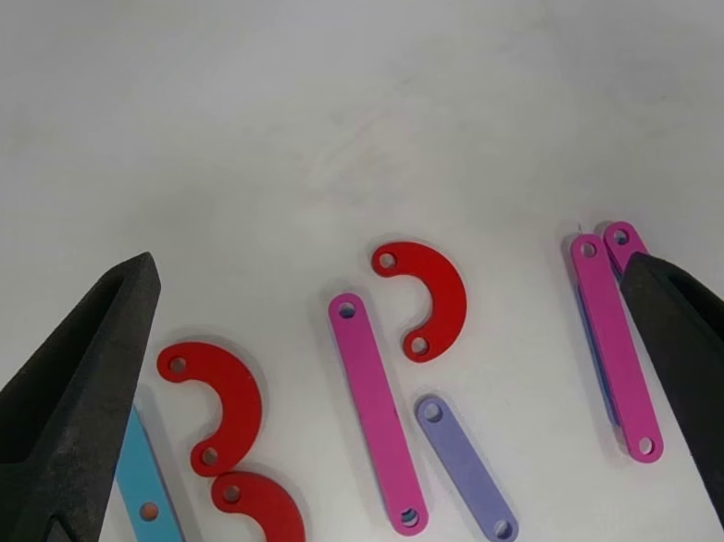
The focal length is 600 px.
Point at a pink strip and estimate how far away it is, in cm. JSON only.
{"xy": [373, 397], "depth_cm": 31.9}
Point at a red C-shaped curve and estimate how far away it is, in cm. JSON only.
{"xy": [192, 360], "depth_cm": 31.5}
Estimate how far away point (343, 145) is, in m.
0.348
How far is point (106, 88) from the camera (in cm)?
34.4
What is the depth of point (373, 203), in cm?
34.4
